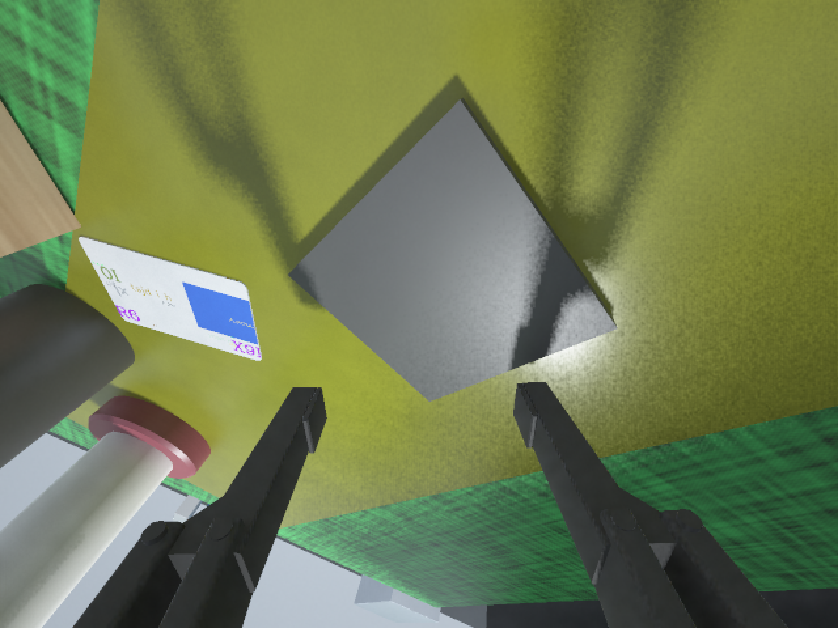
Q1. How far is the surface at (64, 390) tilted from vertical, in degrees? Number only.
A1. 0

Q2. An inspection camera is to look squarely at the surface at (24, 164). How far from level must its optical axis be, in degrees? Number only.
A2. 0

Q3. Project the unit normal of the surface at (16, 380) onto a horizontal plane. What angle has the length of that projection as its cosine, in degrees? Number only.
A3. 0

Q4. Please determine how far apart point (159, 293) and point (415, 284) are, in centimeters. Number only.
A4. 13.9

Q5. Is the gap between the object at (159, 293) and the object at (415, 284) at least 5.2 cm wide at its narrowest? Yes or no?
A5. No.

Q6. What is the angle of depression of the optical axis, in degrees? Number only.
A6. 50

